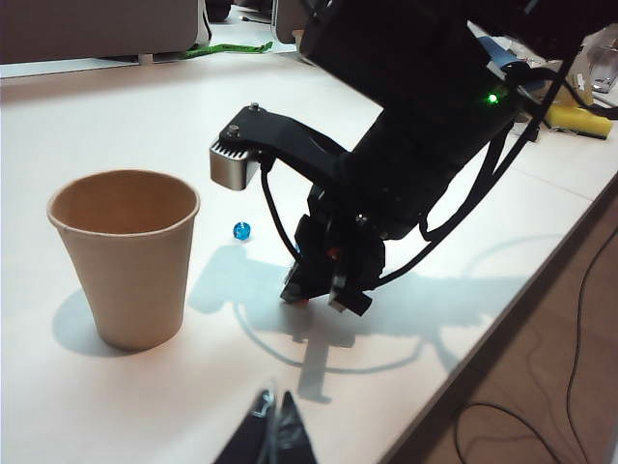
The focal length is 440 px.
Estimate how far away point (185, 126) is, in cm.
58.1
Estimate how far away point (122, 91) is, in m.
0.650
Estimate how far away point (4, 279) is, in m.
0.310
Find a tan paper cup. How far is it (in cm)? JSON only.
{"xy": [123, 222], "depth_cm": 28.3}
